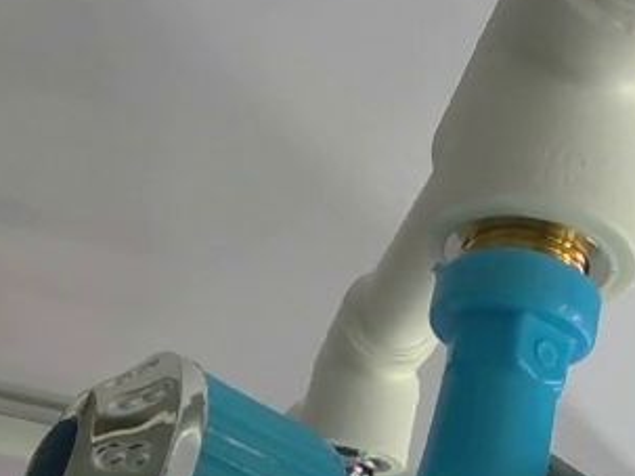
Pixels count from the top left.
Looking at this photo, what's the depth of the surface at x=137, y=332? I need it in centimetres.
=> Close to 75.3 cm.
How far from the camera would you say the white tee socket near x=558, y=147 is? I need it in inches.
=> The camera is 5.2 in from the white tee socket near x=558, y=147.
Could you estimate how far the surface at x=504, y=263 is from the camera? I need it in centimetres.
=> About 12.8 cm from the camera.
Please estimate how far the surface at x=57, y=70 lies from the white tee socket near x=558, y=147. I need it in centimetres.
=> I get 51.6 cm.
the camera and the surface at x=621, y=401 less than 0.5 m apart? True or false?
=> false
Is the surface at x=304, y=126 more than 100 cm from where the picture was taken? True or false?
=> false
